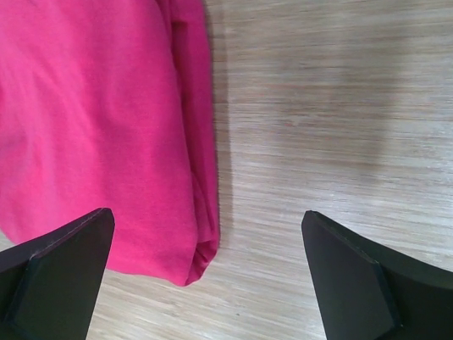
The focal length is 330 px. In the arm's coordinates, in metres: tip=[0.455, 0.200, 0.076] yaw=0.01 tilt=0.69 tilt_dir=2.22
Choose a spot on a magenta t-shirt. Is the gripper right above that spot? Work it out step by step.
Magenta t-shirt: at (85, 68)
Spot straight below the gripper: (249, 179)
Error right in the image: about -0.075 m
Error up in the image: about 0.064 m
Image right, in the arm's axes = (cos(yaw), sin(yaw)) = (cos(0.01), sin(0.01)) = (1.000, 0.010)
Image up, in the arm's axes = (-sin(yaw), cos(yaw)) = (-0.010, 1.000)
Move = error right * image right + error up * image up = -0.075 * (1.000, 0.010) + 0.064 * (-0.010, 1.000) = (-0.076, 0.063) m
Goal = tip + move = (0.455, 0.200) + (-0.076, 0.063) = (0.379, 0.263) m
Length of the move = sqrt((-0.076)^2 + 0.063^2) = 0.099 m
Lined up (within 0.02 m)? 0.099 >= 0.02, so no
